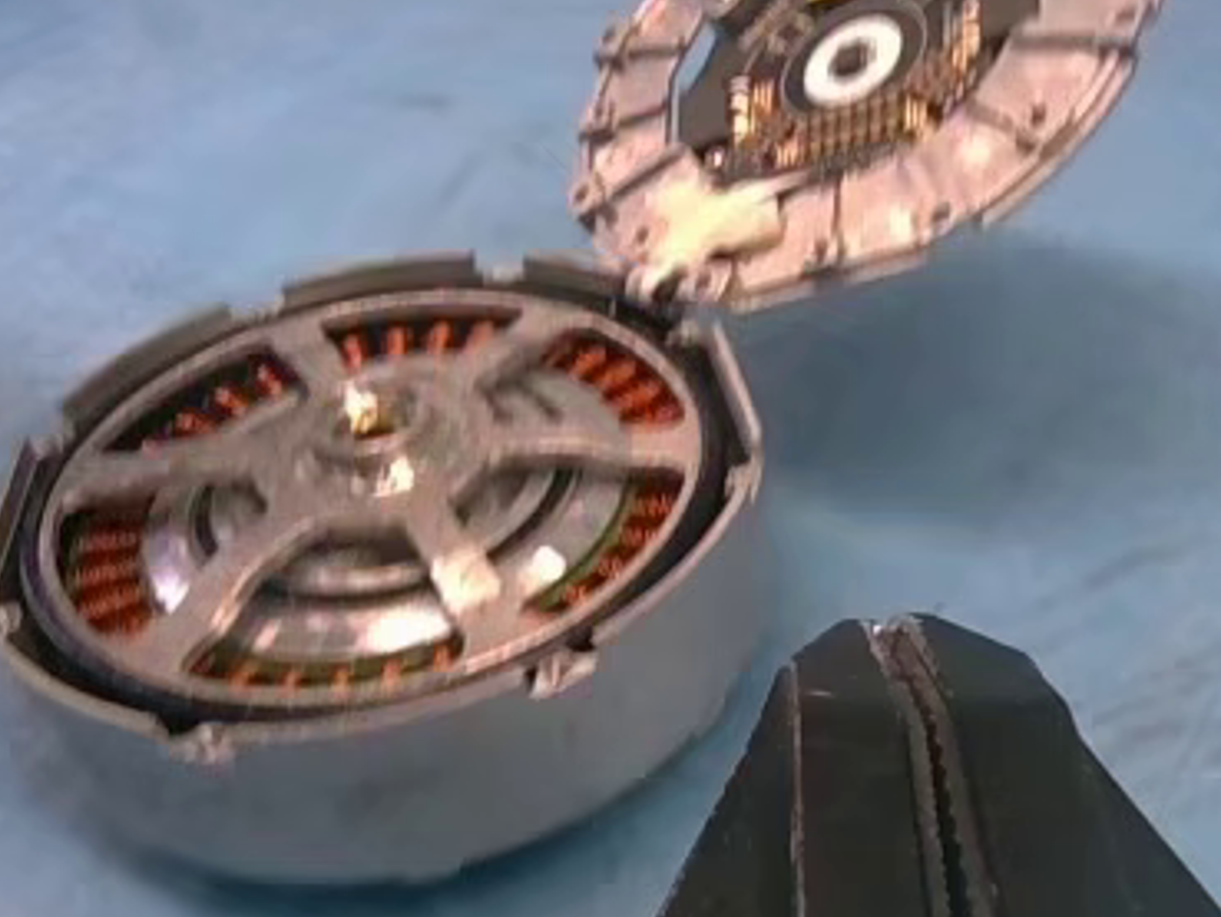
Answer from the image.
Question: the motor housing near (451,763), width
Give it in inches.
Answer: Around 3.4 in

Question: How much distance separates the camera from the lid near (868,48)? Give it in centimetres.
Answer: Around 19.6 cm

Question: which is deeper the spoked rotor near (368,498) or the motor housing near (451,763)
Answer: The spoked rotor

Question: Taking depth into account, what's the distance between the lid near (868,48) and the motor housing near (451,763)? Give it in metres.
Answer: Around 0.122 m

